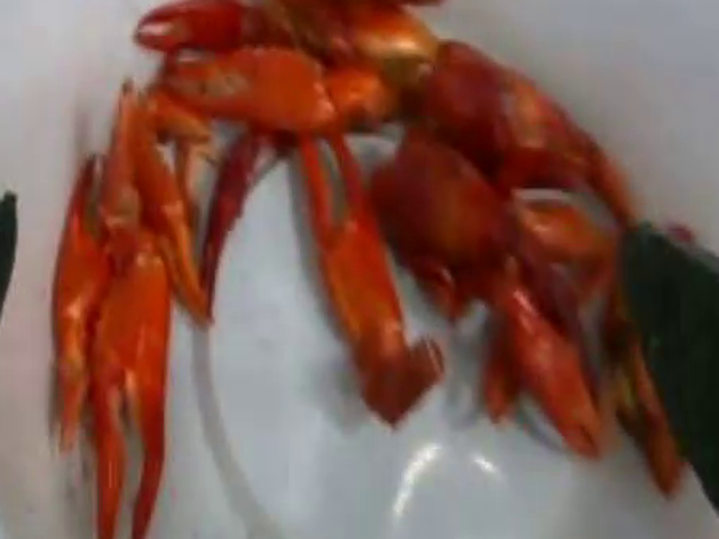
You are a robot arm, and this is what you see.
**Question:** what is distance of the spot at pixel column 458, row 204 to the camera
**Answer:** 213 mm

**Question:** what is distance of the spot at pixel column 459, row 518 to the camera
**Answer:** 219 mm

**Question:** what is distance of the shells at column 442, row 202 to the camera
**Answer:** 214 mm

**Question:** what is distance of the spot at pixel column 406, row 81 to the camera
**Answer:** 224 mm

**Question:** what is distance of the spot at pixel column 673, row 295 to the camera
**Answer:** 114 mm

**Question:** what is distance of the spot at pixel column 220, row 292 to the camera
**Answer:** 216 mm

